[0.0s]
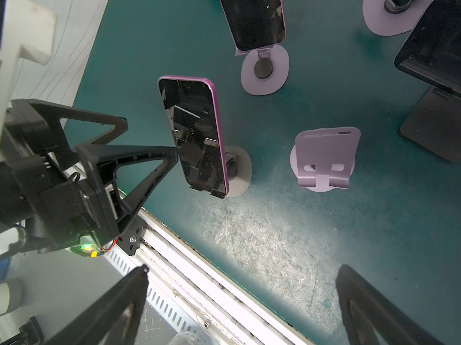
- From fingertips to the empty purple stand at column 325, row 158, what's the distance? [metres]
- 0.159 m
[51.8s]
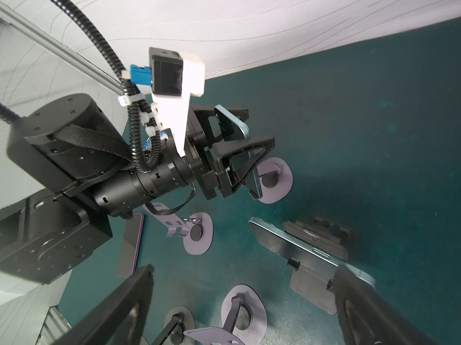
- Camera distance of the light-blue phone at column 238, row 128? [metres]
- 0.221 m
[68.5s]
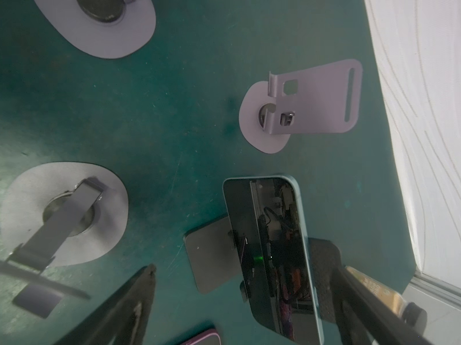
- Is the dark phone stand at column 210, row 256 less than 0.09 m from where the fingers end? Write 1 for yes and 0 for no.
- 0
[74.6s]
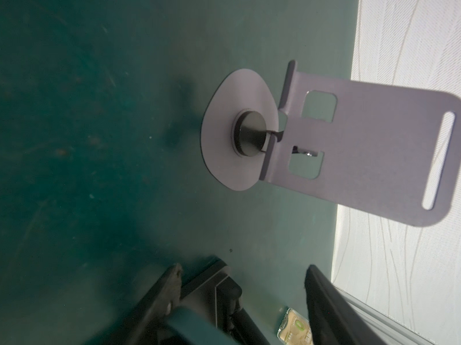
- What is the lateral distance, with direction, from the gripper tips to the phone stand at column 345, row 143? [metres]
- 0.052 m right
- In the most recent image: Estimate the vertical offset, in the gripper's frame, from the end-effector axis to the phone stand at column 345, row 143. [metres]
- 0.054 m up
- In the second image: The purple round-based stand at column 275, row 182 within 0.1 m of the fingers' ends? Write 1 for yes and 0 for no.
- 0
